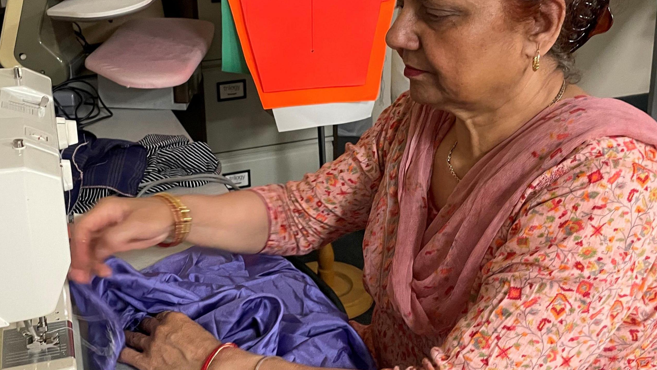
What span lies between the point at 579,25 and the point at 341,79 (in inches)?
32.0

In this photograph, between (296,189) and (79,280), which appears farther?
(296,189)

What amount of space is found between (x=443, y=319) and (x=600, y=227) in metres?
0.24

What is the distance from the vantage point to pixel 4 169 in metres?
0.54

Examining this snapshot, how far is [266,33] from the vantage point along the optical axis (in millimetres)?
1577

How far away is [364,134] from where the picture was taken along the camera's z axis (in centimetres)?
113

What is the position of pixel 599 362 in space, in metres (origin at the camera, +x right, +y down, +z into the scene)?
(0.30, 0.19, 0.83)

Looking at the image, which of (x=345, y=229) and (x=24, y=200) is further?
(x=345, y=229)

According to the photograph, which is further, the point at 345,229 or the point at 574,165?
the point at 345,229

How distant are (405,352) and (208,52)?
1.16 meters

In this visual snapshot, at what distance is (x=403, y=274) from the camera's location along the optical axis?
3.07 feet

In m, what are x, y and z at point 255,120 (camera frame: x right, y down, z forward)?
(-0.21, -0.19, 2.06)

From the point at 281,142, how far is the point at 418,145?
3.75 ft

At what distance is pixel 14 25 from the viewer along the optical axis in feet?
4.77

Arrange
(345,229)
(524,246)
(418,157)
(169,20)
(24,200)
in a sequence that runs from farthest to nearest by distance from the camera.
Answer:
(169,20) > (345,229) > (418,157) > (524,246) > (24,200)

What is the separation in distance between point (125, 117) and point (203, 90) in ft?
1.33

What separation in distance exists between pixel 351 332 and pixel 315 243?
0.27m

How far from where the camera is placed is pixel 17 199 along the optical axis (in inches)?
21.5

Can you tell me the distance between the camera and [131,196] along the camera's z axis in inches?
46.0

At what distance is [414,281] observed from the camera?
0.92 m

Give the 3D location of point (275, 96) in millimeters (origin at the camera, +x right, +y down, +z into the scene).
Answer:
(-122, -204, 1632)

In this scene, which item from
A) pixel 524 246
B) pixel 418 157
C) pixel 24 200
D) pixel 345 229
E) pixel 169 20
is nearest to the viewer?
pixel 24 200

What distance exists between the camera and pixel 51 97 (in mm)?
789
